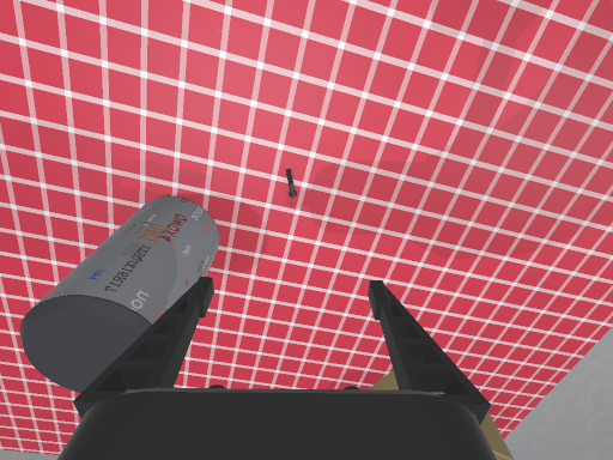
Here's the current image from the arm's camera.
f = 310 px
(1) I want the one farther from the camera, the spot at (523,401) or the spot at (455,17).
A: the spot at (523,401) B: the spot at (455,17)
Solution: A
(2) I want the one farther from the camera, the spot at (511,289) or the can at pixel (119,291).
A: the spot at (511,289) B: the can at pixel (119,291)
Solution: A
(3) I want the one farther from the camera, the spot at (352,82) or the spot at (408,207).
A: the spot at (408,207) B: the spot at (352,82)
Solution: A
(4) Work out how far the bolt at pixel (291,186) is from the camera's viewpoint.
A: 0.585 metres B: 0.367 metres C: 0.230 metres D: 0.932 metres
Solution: C
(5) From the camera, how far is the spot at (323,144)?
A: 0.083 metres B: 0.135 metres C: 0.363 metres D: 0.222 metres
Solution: D
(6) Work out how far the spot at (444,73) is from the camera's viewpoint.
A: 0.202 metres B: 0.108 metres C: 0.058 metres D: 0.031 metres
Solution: A
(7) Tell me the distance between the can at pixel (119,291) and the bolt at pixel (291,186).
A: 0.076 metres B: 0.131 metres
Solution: B
